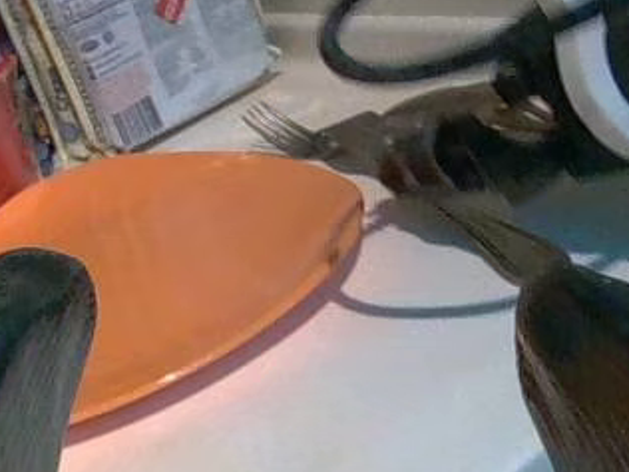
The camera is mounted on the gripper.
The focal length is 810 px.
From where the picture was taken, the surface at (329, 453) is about 8.8 inches away.
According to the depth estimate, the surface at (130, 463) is 9.4 inches from the camera.
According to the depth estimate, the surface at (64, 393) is 3.6 inches from the camera.
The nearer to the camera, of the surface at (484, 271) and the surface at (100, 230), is the surface at (484, 271).
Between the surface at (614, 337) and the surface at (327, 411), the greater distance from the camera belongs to the surface at (327, 411).
